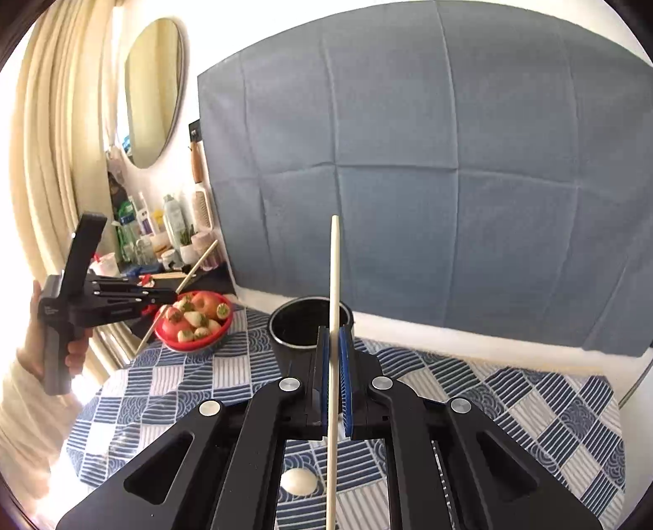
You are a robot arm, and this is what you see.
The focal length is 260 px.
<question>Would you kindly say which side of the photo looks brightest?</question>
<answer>The left side looks brightest, with strong light coming in by the curtain.</answer>
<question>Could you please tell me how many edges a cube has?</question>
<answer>Twelve edges</answer>
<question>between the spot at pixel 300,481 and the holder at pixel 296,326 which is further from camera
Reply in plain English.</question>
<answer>I'd go with the holder.</answer>
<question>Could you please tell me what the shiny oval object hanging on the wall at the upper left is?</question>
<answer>It is a mirror.</answer>
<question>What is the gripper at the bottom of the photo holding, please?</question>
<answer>A thin, pale wooden stick</answer>
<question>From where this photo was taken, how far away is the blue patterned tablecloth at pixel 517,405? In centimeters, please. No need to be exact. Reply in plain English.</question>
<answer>Depth: 27 cm.</answer>
